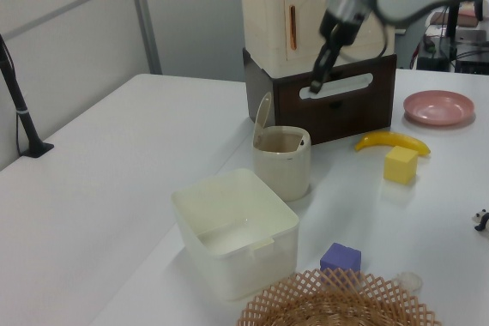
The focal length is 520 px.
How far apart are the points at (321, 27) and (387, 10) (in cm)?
19.9
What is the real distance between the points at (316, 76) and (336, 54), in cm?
5.8
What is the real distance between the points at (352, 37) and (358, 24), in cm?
2.6
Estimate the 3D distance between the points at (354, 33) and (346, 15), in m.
0.05
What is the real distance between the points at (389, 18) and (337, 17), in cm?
17.0
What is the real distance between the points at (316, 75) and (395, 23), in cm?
22.9
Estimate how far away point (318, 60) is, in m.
1.02
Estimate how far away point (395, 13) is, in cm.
84.1
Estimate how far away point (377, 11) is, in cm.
86.0
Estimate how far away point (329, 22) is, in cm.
99.2
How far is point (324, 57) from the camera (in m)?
1.02
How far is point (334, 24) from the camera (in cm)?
98.7
